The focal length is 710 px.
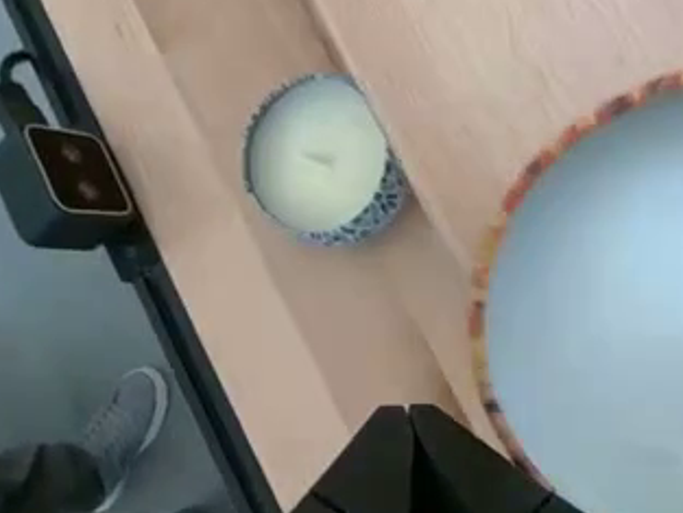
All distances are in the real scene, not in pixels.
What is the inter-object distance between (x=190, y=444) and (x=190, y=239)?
104.7 centimetres

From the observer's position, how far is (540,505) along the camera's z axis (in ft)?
0.226

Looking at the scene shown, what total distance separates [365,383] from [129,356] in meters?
1.124

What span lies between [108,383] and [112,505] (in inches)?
9.32

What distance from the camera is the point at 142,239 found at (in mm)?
327

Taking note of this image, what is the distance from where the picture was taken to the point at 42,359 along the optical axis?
55.03 inches

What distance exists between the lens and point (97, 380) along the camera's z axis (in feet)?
4.422

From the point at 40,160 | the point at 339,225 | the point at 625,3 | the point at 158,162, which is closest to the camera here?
the point at 625,3

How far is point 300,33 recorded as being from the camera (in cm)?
30.0

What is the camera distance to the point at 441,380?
273 millimetres

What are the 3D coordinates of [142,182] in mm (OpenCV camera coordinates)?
(-92, -34, 328)

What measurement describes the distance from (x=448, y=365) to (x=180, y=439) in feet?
3.662

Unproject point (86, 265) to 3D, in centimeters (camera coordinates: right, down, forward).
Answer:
(-49.5, 1.8, 136.2)

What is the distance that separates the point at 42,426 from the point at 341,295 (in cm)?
130.3

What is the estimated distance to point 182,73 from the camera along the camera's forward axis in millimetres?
322

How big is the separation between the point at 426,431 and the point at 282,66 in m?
0.238

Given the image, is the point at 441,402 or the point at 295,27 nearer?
the point at 441,402

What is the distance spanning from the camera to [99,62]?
33.9 cm

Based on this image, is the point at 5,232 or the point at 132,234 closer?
the point at 132,234

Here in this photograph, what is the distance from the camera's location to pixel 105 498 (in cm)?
127.9

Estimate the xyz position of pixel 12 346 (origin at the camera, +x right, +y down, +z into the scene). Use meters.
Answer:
(-0.678, 0.185, 1.427)

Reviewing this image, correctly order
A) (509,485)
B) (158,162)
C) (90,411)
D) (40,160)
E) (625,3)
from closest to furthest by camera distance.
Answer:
(509,485), (625,3), (40,160), (158,162), (90,411)

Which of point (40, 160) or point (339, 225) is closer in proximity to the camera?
point (339, 225)
